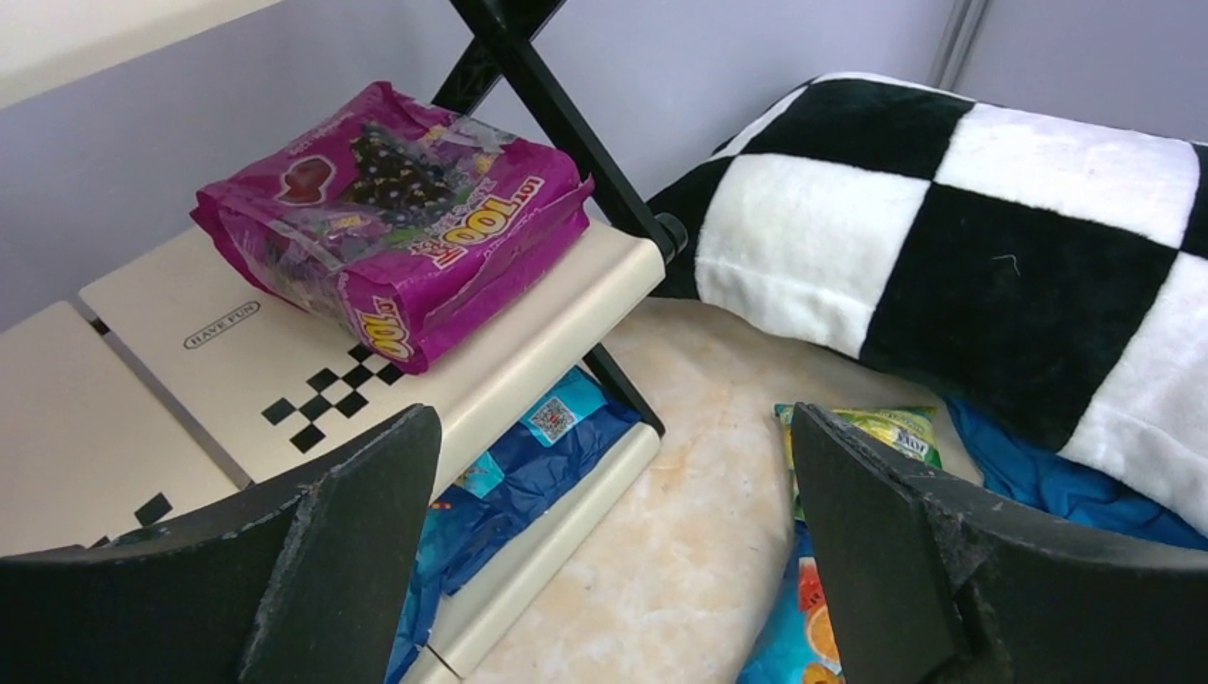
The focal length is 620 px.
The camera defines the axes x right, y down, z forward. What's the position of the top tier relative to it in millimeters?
[-101, -56, 112]
